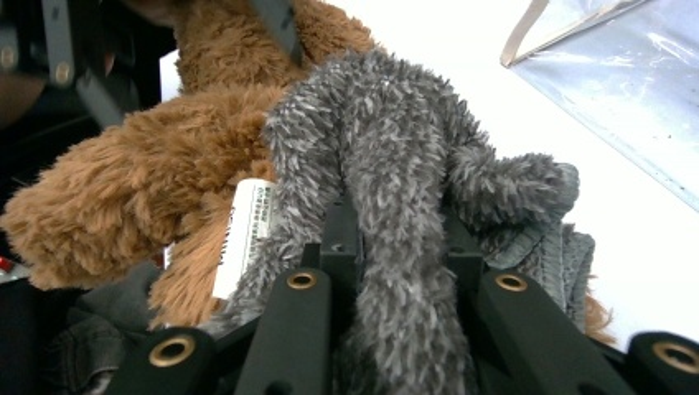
Which has more distance from the camera: the surface at (584, 79) or the surface at (391, 362)?
=> The surface at (584, 79)
Which is nearest the camera out of the surface at (248, 163) and the surface at (440, 96)?
=> The surface at (440, 96)
How far does the surface at (584, 79) sit from the surface at (253, 30)? Round it.
=> 24 cm
From the camera's viewpoint, is the surface at (470, 300) closer in than the surface at (253, 30)?
=> Yes
In this picture, how far from the camera is the surface at (328, 206)? Round it.
=> 9 cm
Distance of the surface at (440, 96) relative to the surface at (328, 206)? Round it.
=> 4 cm
